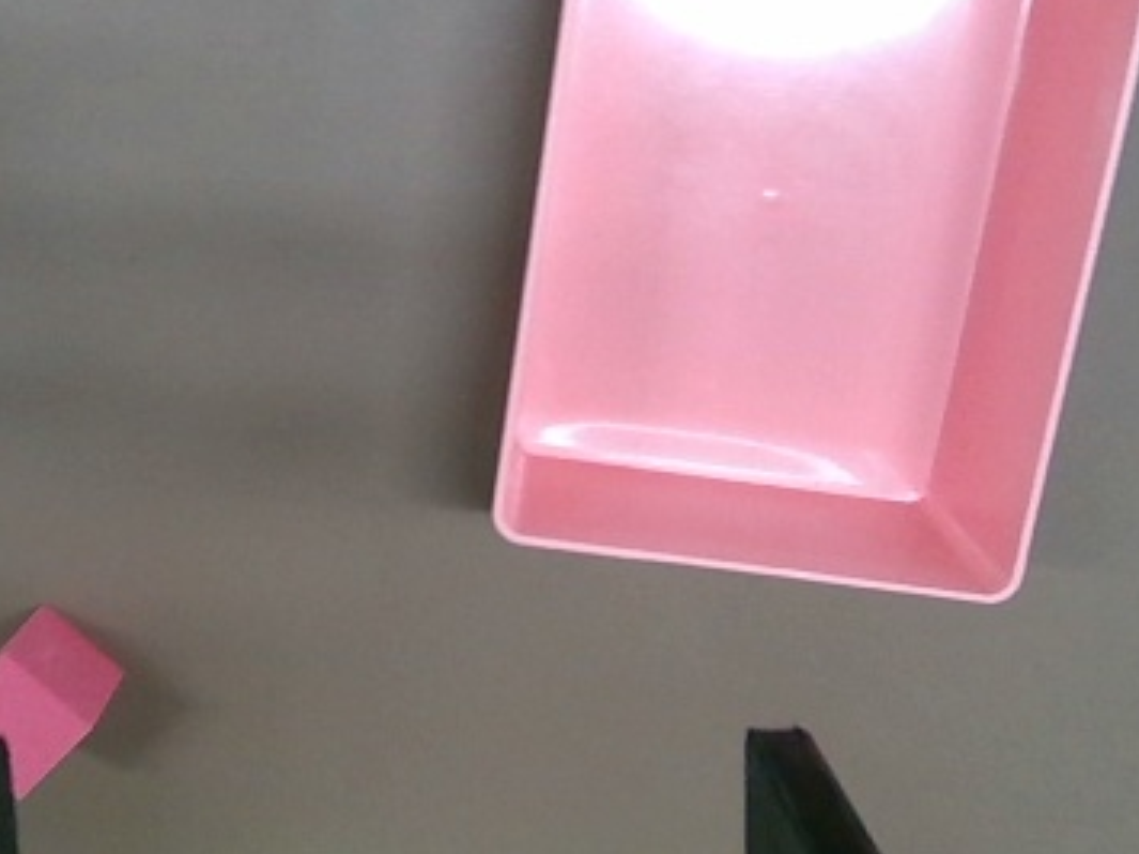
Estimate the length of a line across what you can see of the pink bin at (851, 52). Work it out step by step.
Actual size ≈ 25.5 cm
Edge pixels: (544, 167), (1094, 243)
Size in pixels = √((1094 − 544)² + (243 − 167)²) = 555 px
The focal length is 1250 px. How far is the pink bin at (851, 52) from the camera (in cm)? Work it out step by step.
Depth = focal length × actual size / size in pixels = 1250 × 25.5 / 555 = 57.4 cm
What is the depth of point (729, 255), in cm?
63.5
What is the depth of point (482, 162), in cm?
63.0
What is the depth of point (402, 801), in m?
0.704
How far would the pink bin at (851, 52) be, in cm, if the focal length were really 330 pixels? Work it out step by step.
Depth = focal length × actual size / size in pixels = 330 × 25.5 / 555 = 15.2 cm
